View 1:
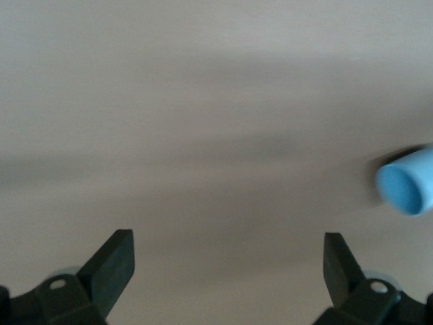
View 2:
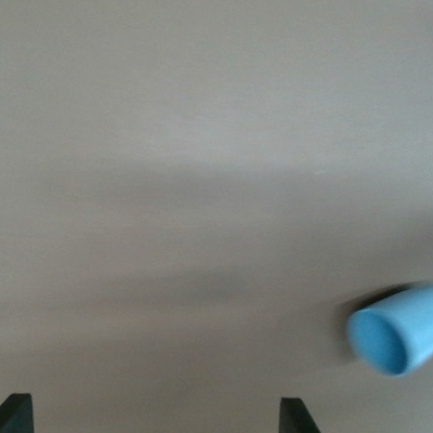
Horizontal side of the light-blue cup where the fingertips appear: left
